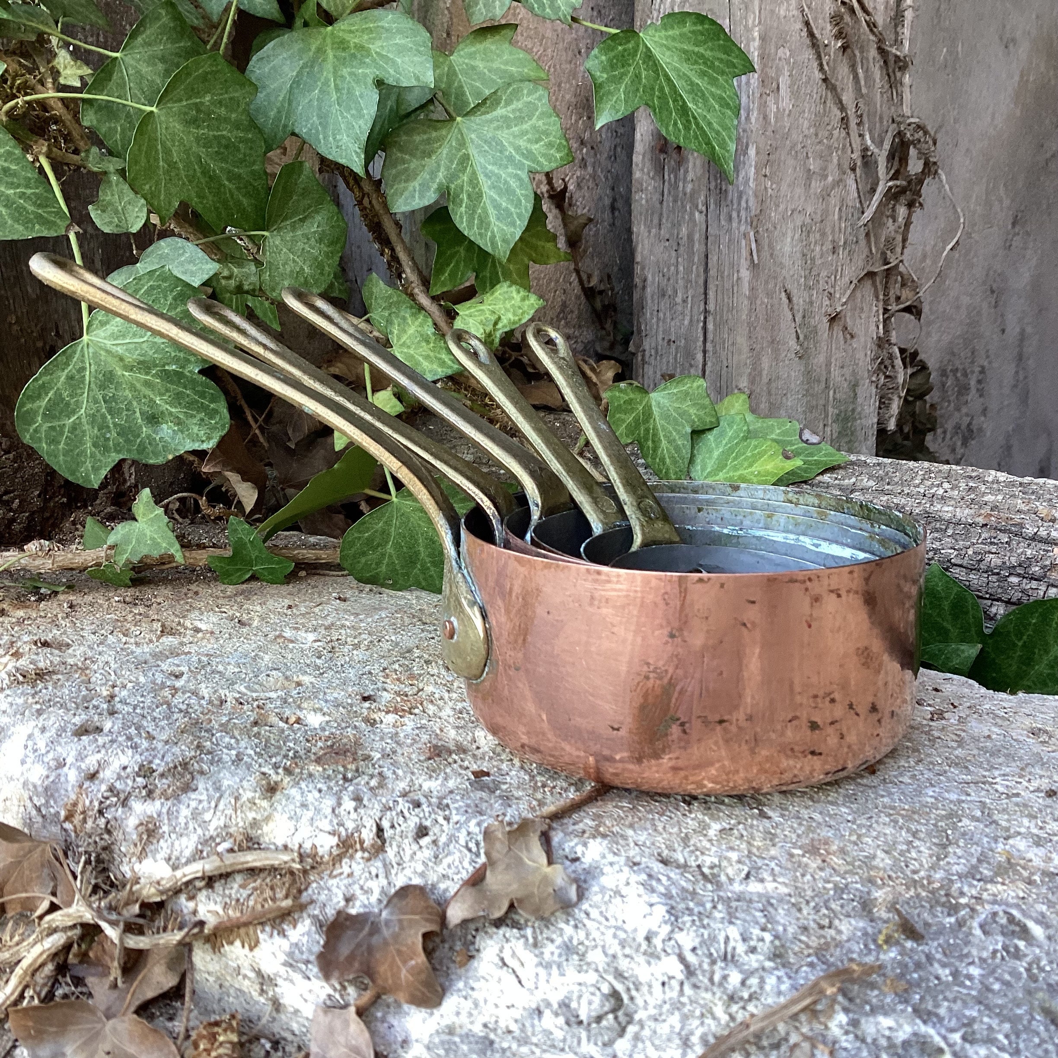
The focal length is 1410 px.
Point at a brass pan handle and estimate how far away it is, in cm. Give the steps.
Location: (360, 431)
Edge pixels: (39, 253), (487, 627)
Apparent size = √((487 − 39)² + (627 − 253)²) = 584 px
Physical size ≈ 18.0 cm
Depth = focal length × physical size / apparent size = 1410 × 18.0 / 584 = 43.5 cm
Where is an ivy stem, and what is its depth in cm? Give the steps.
Location: (69, 231)
Edge pixels: (46, 154), (86, 332)
Apparent size = √((86 − 46)² + (332 − 154)²) = 182 px
Physical size ≈ 6.8 cm
Depth = focal length × physical size / apparent size = 1410 × 6.8 / 182 = 52.7 cm
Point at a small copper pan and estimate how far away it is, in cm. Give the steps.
Location: (646, 635)
Edge pixels: (31, 267), (894, 743)
Apparent size = √((894 − 31)² + (743 − 267)²) = 986 px
Physical size ≈ 26.4 cm
Depth = focal length × physical size / apparent size = 1410 × 26.4 / 986 = 37.8 cm
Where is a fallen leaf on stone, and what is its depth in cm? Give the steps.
Location: (514, 877)
Edge pixels: (445, 914), (548, 859)
Apparent size = √((548 − 445)² + (914 − 859)²) = 117 px
Physical size ≈ 3.0 cm
Depth = focal length × physical size / apparent size = 1410 × 3.0 / 117 = 36.2 cm
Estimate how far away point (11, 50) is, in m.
0.54
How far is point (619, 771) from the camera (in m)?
0.38
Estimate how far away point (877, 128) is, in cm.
71.1
